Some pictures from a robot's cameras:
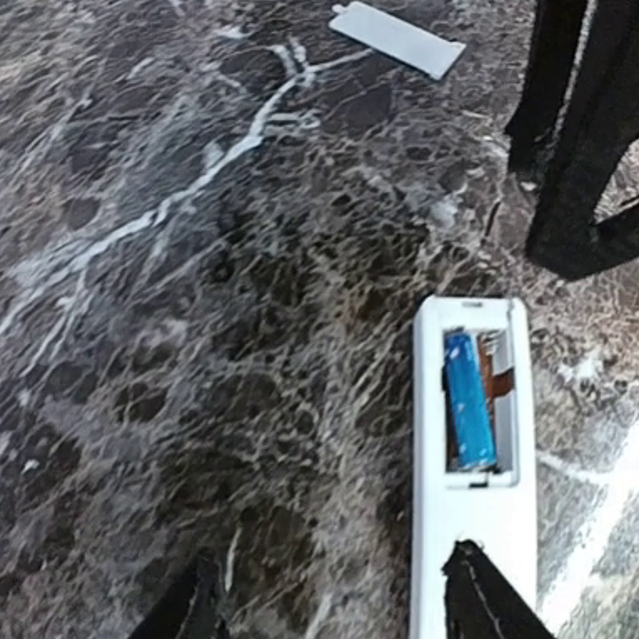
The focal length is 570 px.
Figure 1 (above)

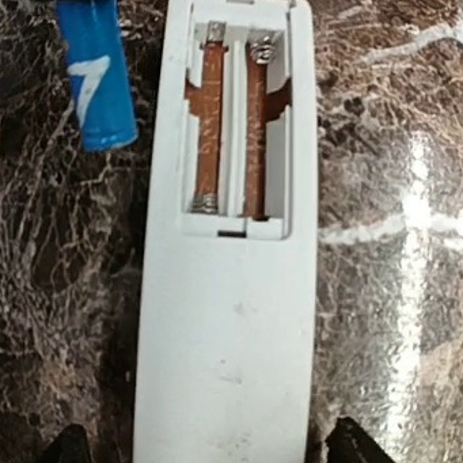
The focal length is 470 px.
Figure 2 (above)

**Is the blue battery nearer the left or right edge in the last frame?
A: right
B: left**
B: left

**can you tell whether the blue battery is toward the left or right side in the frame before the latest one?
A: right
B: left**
A: right

